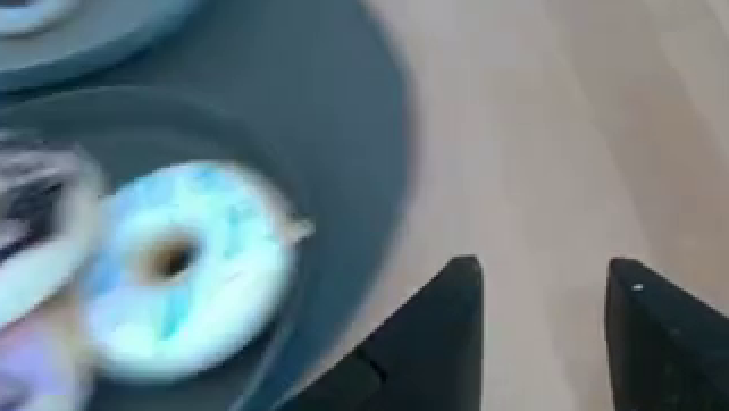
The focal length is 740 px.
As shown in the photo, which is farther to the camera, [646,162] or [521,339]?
[646,162]

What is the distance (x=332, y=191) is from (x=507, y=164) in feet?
0.251

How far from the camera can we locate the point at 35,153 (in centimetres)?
26.7

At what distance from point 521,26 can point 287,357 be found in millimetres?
205

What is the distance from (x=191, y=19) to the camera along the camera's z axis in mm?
407

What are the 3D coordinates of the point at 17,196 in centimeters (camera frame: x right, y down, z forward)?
(-10.9, -0.3, 25.4)

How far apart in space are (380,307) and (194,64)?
0.568ft

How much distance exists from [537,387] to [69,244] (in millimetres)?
162

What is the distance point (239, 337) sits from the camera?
25.5 centimetres

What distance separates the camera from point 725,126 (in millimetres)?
307

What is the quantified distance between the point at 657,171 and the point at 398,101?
123mm

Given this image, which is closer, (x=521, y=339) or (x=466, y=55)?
(x=521, y=339)

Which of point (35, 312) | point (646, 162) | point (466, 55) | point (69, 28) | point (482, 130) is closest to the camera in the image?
point (35, 312)

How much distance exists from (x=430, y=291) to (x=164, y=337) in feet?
0.588

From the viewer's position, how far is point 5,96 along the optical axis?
0.387 metres

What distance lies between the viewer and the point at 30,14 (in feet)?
1.315

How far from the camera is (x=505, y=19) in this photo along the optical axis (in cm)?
37.2

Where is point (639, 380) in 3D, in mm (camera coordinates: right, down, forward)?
(34, 21, 86)

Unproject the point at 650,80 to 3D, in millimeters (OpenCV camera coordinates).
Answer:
(136, -59, 330)

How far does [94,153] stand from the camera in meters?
0.349

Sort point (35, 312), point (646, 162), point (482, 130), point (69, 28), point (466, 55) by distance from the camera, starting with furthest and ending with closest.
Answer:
point (69, 28) → point (466, 55) → point (482, 130) → point (646, 162) → point (35, 312)

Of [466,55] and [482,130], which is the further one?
[466,55]

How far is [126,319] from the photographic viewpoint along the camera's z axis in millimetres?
257
